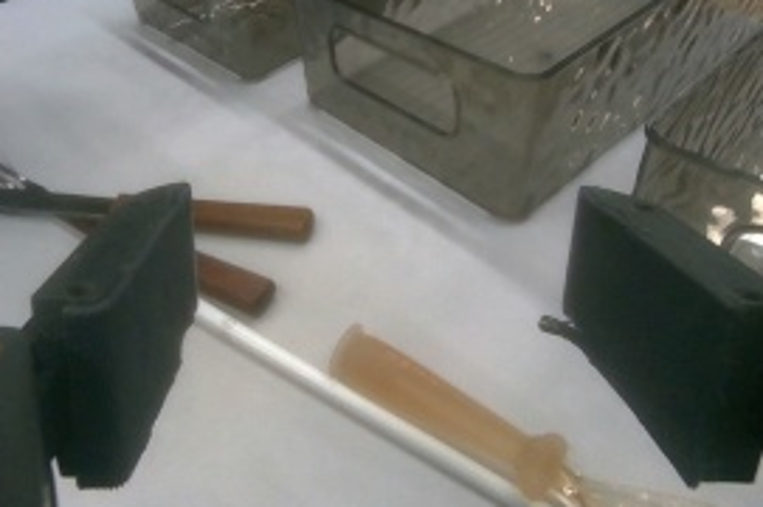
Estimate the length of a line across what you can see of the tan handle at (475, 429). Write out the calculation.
Actual size ~ 8.3 cm
Endpoints: (333, 353), (568, 480)
Size in the image = sqrt((568 - 333)**2 + (480 - 353)**2) = 267 px
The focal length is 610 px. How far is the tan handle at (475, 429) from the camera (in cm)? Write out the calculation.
Depth = focal length * actual size / size in the image = 610 * 8.3 / 267 = 19.0 cm
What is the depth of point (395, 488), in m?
0.19
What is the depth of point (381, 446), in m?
0.20
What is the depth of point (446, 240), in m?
0.27
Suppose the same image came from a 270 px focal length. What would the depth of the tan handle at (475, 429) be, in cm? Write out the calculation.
Depth = focal length * actual size / size in the image = 270 * 8.3 / 267 = 8.4 cm
